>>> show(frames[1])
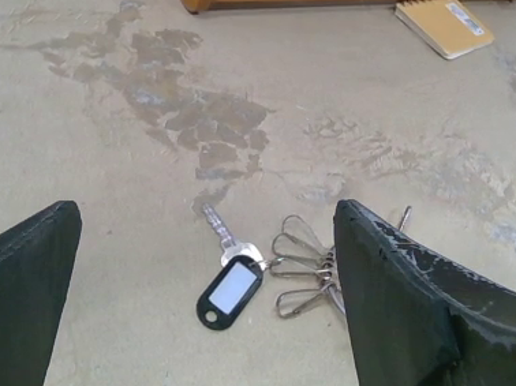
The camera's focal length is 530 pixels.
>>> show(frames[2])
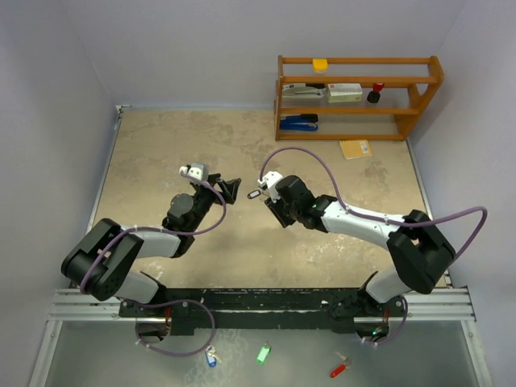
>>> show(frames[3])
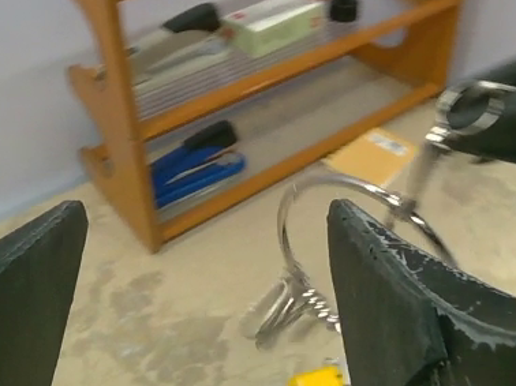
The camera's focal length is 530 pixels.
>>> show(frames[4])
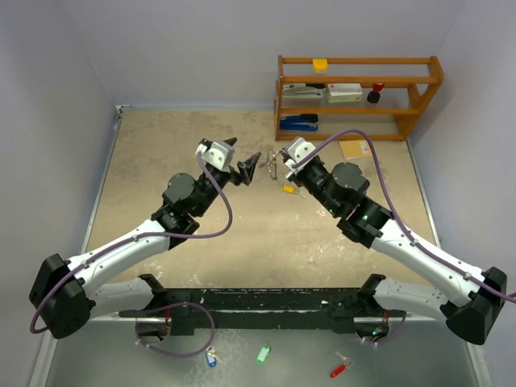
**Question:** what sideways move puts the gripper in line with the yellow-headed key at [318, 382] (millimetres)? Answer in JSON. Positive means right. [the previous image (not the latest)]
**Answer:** {"right_mm": 78}

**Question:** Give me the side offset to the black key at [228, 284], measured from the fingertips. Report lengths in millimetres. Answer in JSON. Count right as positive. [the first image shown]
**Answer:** {"right_mm": 5}

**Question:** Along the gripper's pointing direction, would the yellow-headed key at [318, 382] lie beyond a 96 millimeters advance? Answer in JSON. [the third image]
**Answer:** {"value": false}

